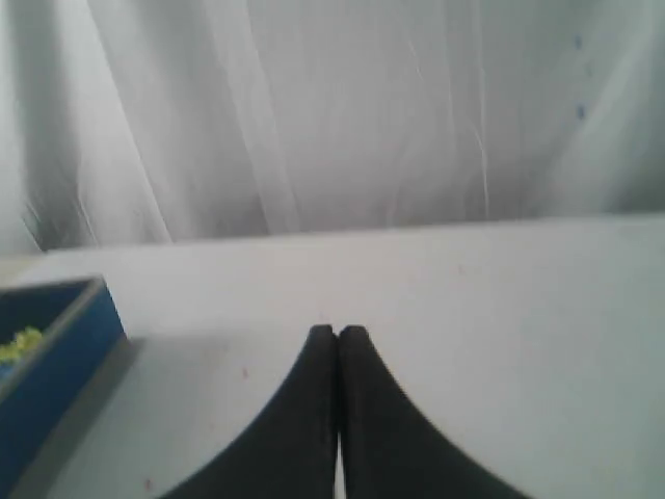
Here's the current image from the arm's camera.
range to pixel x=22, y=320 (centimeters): 58
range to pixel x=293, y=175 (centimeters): 87
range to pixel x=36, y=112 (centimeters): 83
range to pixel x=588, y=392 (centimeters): 43
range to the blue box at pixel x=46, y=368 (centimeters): 47
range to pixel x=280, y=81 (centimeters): 79
